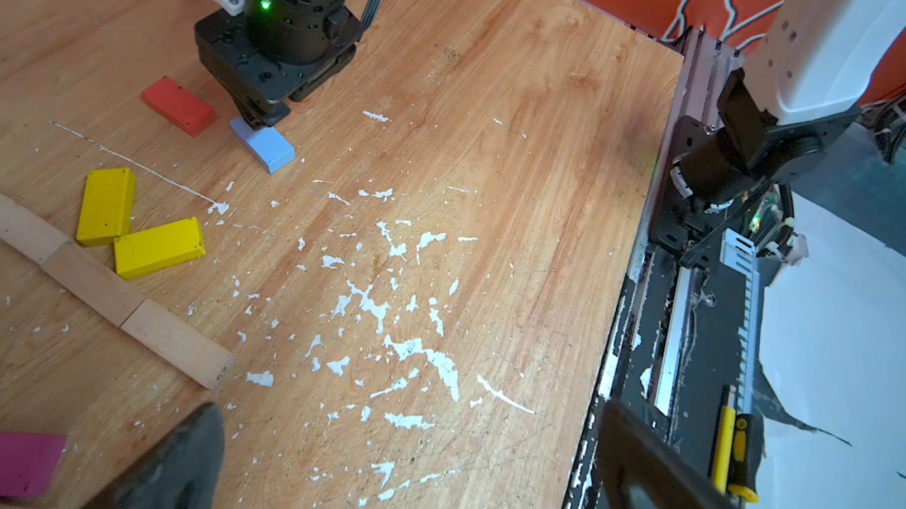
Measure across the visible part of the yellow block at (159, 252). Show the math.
Actual size ≈ 3.1 cm
Opposite edges: (152, 228), (163, 267)
Apparent size = √((163 - 152)² + (267 - 228)²) = 41 px
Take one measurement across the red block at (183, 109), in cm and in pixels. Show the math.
Actual size ≈ 6.8 cm
Opposite edges: (150, 86), (207, 126)
Apparent size = √((207 - 150)² + (126 - 86)²) = 70 px
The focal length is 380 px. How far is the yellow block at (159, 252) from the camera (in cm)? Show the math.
Depth = focal length × actual size / apparent size = 380 × 3.1 / 41 = 28.7 cm
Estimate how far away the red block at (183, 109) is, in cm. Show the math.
Depth = focal length × actual size / apparent size = 380 × 6.8 / 70 = 36.9 cm
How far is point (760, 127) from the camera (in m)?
0.32
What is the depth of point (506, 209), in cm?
37.9
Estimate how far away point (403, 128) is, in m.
0.40
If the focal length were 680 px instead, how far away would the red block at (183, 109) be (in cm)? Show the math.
Depth = focal length × actual size / apparent size = 680 × 6.8 / 70 = 66.1 cm
